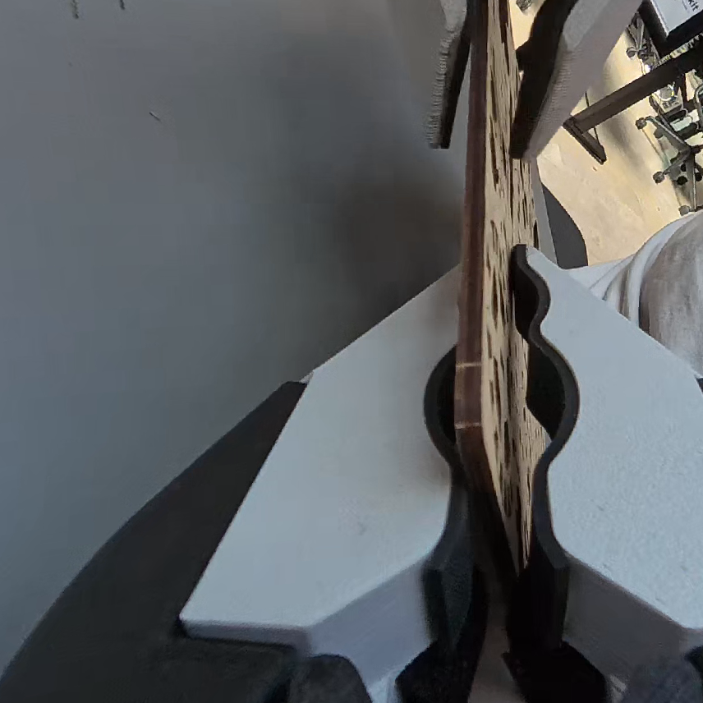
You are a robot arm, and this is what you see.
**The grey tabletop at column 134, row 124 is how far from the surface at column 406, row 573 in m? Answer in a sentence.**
That's roughly 0.129 m.

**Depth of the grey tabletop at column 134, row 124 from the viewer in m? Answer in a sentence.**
That's 0.163 m.

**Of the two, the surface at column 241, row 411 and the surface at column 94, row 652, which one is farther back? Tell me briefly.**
The surface at column 241, row 411, by depth.

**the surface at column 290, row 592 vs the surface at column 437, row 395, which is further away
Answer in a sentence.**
It would be the surface at column 437, row 395.

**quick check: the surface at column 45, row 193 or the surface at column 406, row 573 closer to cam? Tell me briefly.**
The surface at column 406, row 573, I think.

